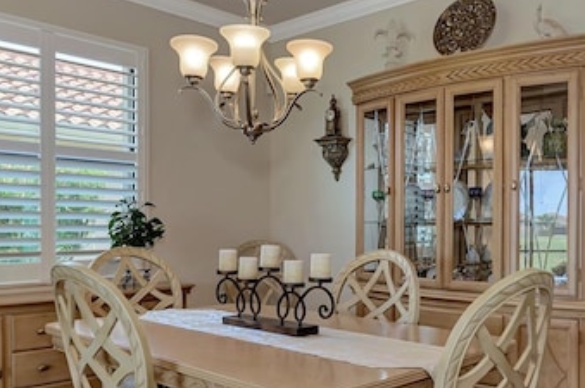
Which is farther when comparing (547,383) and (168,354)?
(547,383)

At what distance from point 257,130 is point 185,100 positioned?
2.05 meters

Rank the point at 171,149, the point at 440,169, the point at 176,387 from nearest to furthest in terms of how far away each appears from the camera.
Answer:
1. the point at 176,387
2. the point at 440,169
3. the point at 171,149

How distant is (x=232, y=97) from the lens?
2632 mm

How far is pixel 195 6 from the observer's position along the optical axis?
4.41m

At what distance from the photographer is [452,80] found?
10.9ft

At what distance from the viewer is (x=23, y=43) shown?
367 cm

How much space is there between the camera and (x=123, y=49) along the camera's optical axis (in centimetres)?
410

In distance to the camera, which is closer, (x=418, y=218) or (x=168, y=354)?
(x=168, y=354)

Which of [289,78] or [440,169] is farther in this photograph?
[440,169]

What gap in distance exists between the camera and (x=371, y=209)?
12.6 ft

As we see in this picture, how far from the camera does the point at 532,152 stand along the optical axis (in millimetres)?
3083

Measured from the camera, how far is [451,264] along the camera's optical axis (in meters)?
3.33

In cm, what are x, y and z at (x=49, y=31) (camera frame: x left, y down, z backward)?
(143, -95, -378)

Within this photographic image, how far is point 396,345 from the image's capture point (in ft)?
6.61

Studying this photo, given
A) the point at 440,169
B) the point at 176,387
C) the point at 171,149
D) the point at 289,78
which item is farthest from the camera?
the point at 171,149

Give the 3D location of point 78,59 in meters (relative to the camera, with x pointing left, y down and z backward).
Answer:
(1.30, -0.82, -3.91)

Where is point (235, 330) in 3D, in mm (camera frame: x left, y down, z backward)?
(213, 526, -2321)

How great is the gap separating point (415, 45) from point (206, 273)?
7.13ft

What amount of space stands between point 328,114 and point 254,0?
6.62 ft

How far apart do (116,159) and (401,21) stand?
208cm

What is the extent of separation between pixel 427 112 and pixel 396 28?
764 mm

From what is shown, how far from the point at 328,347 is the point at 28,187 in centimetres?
241
